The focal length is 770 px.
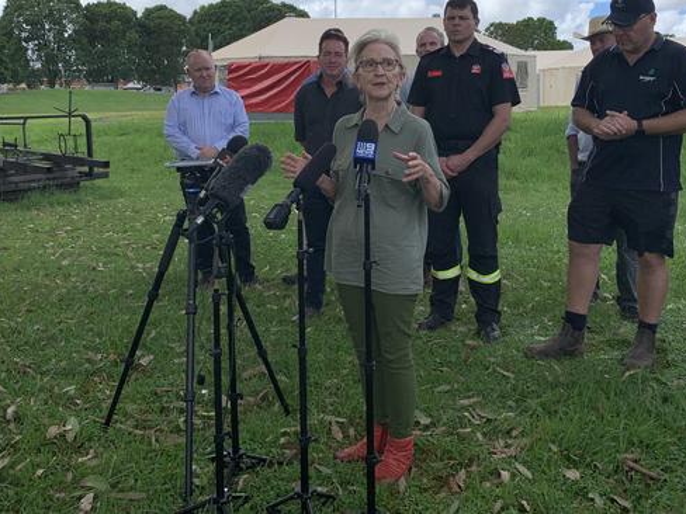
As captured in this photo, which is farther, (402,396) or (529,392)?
(529,392)

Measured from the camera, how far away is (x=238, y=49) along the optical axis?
26.1 meters

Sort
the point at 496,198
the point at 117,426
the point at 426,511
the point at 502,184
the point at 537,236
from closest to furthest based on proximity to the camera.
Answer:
the point at 426,511
the point at 117,426
the point at 496,198
the point at 537,236
the point at 502,184

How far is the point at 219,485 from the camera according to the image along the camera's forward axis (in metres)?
3.03

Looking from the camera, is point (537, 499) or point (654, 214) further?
point (654, 214)

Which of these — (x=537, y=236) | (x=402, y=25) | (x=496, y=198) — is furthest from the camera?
(x=402, y=25)

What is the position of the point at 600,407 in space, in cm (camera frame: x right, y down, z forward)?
(144, 85, 433)

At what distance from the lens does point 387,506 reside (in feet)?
11.3

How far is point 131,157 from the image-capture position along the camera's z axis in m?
18.4

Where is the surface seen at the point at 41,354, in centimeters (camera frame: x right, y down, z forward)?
(-209, 68, 526)

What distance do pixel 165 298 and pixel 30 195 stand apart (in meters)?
6.65

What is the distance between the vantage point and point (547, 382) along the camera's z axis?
475 cm

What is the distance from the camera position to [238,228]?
6880 millimetres

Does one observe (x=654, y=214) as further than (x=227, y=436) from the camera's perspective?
Yes

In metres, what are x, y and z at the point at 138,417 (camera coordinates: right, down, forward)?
(-1.16, 0.91, 4.30)

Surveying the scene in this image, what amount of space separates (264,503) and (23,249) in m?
6.27

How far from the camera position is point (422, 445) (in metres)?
3.97

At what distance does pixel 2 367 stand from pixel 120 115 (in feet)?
99.1

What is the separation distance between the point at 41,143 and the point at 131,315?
16878 millimetres

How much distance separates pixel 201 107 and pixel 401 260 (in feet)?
12.8

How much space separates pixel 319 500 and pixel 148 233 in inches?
268

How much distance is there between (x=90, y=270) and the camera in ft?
25.2

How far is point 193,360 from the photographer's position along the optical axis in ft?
9.81
